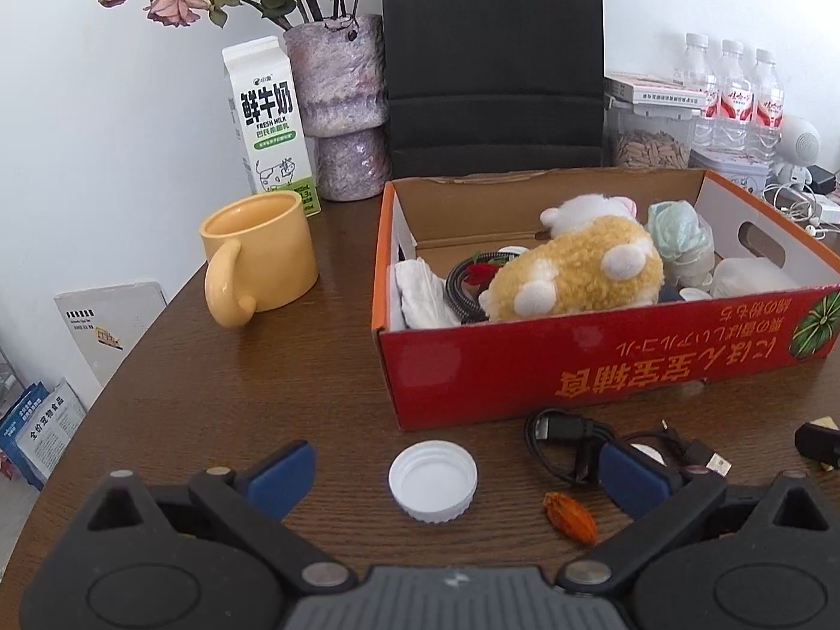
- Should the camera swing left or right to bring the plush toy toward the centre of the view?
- right
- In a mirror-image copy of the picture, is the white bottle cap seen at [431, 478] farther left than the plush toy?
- no
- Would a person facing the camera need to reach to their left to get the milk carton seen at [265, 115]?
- no
